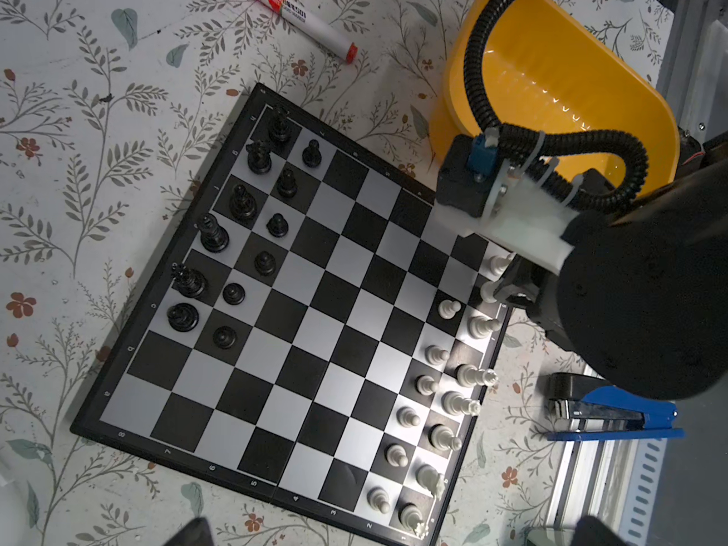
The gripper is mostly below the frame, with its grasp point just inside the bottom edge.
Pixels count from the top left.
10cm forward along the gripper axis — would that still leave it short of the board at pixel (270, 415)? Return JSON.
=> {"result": true}
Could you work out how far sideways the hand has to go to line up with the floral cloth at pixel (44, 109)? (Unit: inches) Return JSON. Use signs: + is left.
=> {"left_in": 9.9}
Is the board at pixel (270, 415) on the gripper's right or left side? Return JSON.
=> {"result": "left"}
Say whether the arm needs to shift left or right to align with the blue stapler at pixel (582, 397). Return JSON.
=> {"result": "right"}
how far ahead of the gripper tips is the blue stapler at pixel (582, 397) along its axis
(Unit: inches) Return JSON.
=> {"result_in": 9.0}
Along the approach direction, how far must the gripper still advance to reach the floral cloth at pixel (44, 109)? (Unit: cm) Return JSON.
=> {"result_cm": 25.6}
